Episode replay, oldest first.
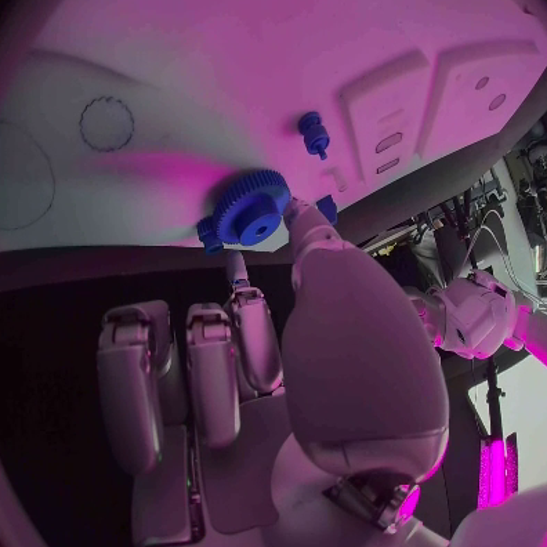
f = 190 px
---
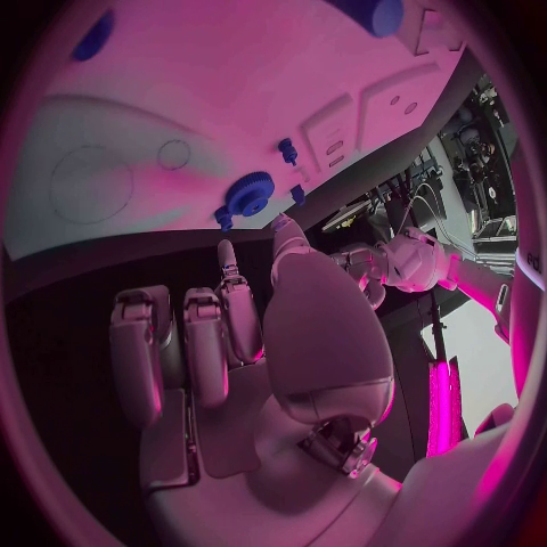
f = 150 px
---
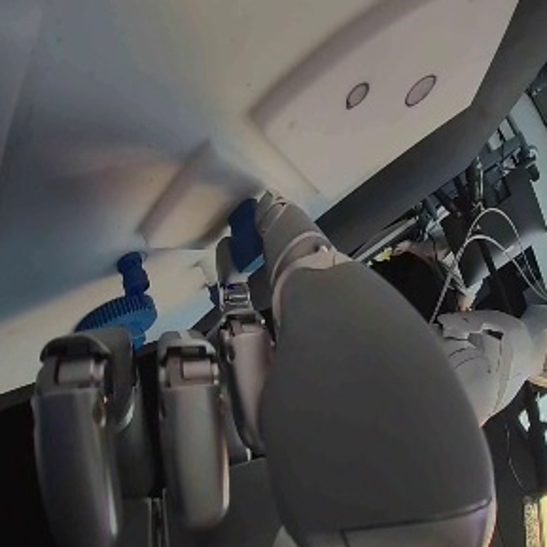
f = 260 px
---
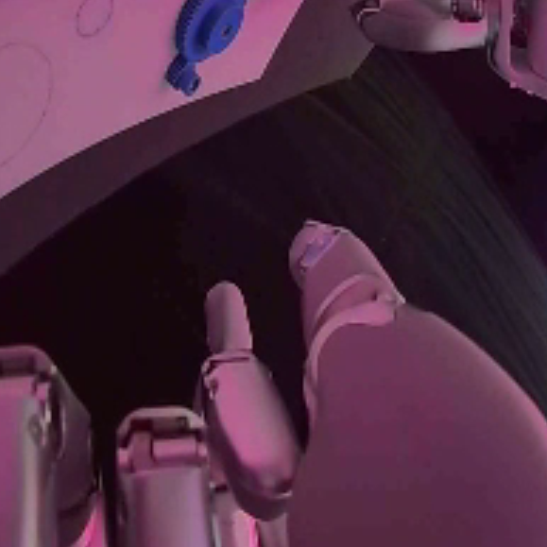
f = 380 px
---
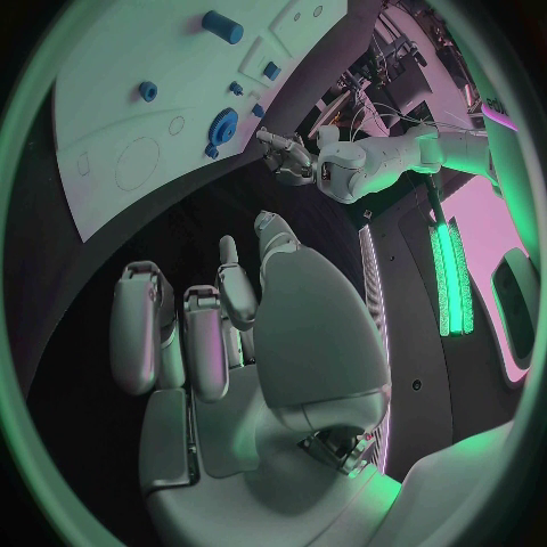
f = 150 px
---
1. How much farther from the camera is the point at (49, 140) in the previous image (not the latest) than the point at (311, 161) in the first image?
9.4 centimetres
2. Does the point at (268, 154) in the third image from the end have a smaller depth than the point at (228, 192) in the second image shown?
yep
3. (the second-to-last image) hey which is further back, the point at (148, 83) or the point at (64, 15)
the point at (148, 83)
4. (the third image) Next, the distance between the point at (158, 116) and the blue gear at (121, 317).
approx. 11.3 centimetres
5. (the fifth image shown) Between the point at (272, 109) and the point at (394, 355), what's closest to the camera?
the point at (272, 109)
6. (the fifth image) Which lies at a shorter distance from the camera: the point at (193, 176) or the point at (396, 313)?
the point at (193, 176)
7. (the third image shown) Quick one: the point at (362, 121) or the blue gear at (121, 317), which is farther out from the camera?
the blue gear at (121, 317)
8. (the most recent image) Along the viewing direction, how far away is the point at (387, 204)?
approx. 211.8 centimetres
